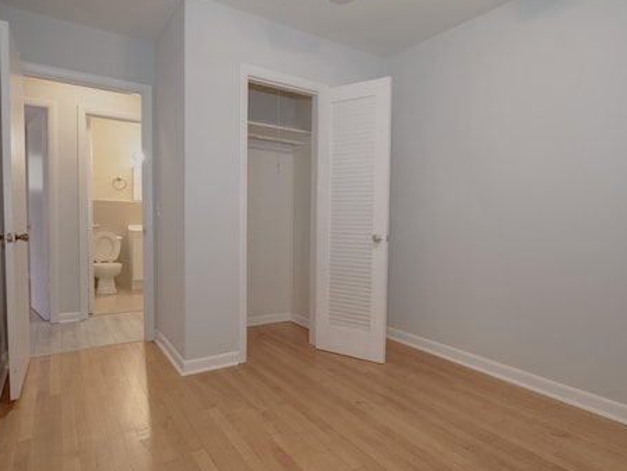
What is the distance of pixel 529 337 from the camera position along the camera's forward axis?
2378mm

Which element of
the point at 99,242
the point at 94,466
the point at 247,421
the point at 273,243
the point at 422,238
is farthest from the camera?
the point at 99,242

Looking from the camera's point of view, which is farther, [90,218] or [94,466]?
[90,218]

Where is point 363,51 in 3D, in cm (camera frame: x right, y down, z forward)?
(45, -162, 337)

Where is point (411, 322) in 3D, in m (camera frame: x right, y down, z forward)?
(0.85, 0.74, 3.24)

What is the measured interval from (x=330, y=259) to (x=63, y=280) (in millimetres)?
2755

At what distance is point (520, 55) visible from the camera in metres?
2.44

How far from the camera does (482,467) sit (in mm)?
1610

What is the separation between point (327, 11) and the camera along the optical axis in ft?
9.02

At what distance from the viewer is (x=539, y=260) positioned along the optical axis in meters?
2.34

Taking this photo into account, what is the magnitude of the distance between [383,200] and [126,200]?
460cm

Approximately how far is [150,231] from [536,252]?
2980 millimetres

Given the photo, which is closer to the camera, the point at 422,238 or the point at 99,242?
the point at 422,238

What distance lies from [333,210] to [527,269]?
146 cm

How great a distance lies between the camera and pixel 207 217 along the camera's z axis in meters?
2.69

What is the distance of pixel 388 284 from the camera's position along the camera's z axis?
346 cm

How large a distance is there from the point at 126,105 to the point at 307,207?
6.95 ft

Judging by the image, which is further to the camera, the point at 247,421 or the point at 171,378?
the point at 171,378

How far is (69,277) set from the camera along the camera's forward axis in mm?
4019

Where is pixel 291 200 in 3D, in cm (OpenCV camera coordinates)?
(-22, -36, 404)

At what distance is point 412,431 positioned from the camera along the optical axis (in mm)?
1905

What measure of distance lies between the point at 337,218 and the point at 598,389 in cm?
201

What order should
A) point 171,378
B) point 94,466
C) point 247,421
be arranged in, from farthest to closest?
point 171,378, point 247,421, point 94,466
